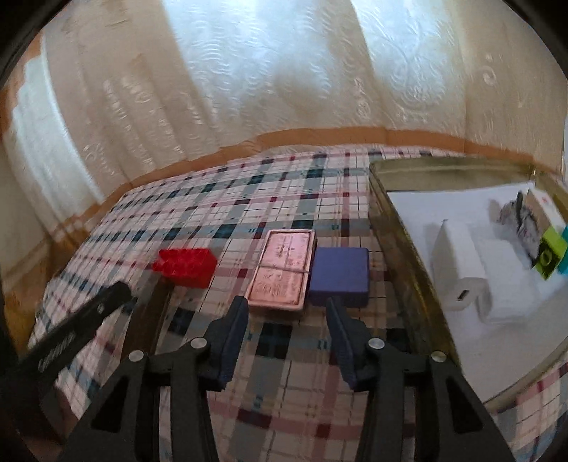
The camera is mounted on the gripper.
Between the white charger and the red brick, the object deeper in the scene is the red brick.
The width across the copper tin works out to 4.0 cm.
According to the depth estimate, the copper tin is 15.6 cm from the camera.
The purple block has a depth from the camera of 14.0 cm.
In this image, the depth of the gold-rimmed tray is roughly 11.9 cm.
